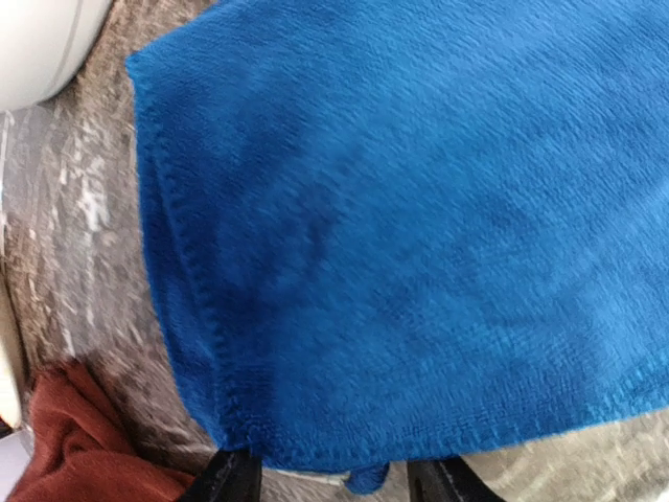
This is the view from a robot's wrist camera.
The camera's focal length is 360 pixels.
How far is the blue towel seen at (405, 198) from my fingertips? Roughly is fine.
It's 7 centimetres.
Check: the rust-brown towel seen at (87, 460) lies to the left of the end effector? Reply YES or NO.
YES
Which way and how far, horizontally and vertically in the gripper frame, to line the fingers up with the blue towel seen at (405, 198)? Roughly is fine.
The alignment correction needed for the blue towel seen at (405, 198) in the gripper's frame is 2 centimetres right and 6 centimetres up.
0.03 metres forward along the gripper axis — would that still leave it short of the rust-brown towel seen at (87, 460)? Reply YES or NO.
NO
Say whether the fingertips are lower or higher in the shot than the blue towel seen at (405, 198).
In the shot, the fingertips appear lower than the blue towel seen at (405, 198).
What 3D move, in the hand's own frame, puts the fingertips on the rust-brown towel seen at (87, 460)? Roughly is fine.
Move 12 centimetres left, 6 centimetres down and 1 centimetre forward.
